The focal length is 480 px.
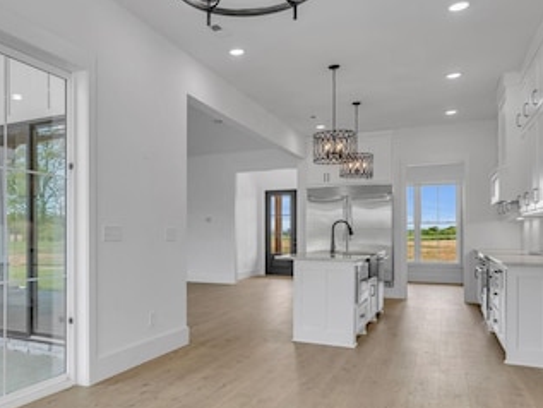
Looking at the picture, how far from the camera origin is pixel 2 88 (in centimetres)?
300

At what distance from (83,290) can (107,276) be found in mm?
266

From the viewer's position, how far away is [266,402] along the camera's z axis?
327 centimetres

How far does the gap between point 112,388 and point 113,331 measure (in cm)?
49

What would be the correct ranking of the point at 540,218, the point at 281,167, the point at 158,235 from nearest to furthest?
the point at 158,235, the point at 540,218, the point at 281,167

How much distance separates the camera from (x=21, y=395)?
291cm

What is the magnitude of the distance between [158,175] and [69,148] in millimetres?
1035

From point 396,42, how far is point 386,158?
4.19m

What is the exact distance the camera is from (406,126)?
9056mm

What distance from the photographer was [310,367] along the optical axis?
13.7 feet

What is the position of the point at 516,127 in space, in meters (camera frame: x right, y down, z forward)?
(2.73, -0.84, 6.12)

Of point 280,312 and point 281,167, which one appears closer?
point 280,312

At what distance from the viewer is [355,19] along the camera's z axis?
4.52 metres

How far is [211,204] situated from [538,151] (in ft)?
24.5

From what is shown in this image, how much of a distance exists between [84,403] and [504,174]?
5689 mm

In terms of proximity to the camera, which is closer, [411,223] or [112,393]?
[112,393]

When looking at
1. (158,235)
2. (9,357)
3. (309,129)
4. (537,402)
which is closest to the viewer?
(9,357)

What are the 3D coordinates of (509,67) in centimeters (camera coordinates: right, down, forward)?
(264, -153, 614)

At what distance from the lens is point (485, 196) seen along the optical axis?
882cm

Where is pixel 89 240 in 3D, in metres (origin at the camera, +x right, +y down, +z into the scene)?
(-1.37, 0.28, 3.43)

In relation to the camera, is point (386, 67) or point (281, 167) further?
point (281, 167)

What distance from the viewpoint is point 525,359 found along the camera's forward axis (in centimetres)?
451

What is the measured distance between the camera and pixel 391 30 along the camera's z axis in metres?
4.82
